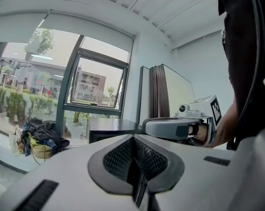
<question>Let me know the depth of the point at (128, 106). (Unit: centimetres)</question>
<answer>Roughly 118.0 centimetres.</answer>
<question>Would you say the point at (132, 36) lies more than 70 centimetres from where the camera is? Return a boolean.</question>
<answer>true</answer>
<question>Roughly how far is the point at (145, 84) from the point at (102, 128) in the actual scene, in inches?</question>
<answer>Roughly 33.7 inches in a straight line.</answer>
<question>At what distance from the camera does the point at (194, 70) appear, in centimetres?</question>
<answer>Roughly 124.9 centimetres.</answer>
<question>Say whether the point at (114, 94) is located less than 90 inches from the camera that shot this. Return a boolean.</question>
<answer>true</answer>
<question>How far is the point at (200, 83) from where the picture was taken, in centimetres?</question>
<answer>Depth: 115.1 centimetres.</answer>
